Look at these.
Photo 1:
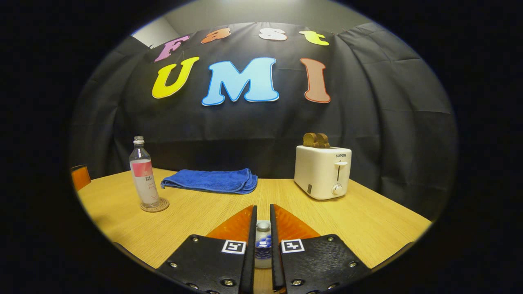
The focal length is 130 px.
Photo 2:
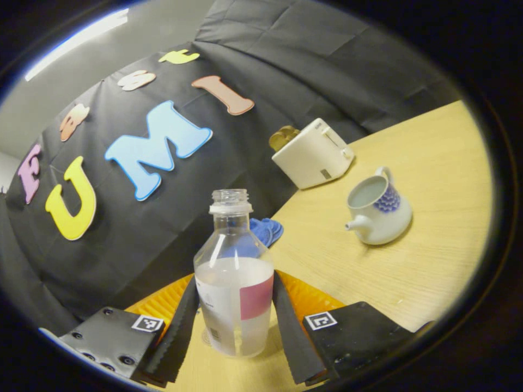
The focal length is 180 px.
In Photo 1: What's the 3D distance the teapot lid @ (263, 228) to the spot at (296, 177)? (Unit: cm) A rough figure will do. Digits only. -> 40
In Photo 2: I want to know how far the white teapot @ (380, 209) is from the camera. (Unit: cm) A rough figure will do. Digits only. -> 16
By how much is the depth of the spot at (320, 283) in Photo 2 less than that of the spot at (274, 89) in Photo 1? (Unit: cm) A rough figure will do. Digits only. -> 31
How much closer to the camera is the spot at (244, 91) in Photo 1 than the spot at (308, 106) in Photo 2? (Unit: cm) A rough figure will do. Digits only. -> 15
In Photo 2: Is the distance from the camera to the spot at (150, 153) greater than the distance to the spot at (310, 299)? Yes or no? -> Yes
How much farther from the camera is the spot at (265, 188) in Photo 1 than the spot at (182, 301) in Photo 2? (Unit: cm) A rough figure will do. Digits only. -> 36
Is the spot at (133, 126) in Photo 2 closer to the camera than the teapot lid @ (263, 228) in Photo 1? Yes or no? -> No
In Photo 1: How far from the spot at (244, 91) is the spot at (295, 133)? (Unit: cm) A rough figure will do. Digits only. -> 31
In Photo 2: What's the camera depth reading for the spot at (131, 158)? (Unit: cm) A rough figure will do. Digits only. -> 49
